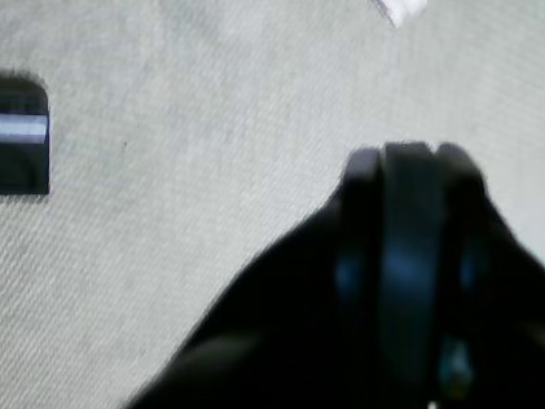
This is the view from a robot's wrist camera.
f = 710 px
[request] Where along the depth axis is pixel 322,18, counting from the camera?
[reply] 22.1 inches.
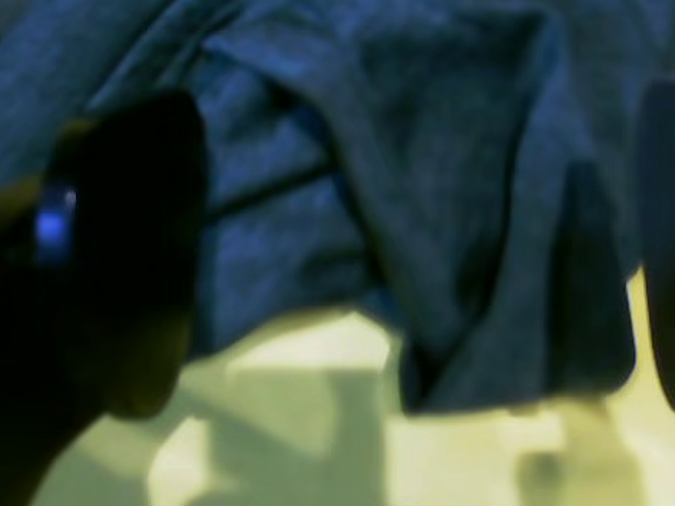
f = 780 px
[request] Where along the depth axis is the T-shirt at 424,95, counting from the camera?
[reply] 5.9 inches.
